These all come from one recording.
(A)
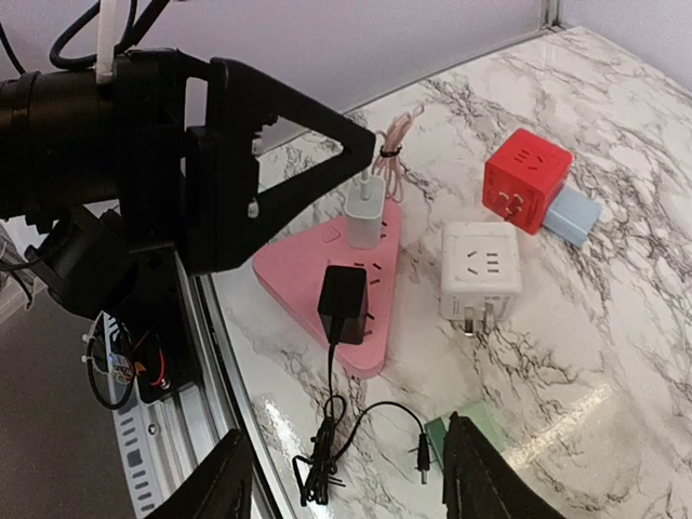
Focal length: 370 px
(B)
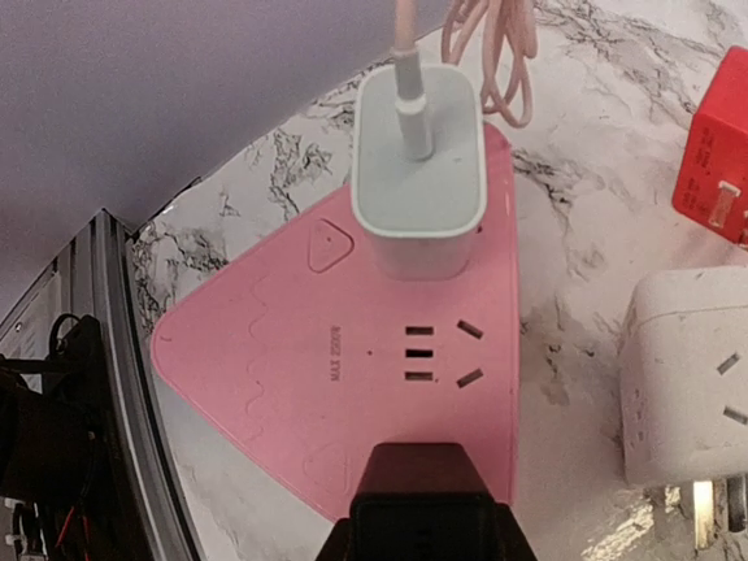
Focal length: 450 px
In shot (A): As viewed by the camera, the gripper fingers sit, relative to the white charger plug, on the left.
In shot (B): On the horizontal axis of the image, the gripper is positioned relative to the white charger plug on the left.
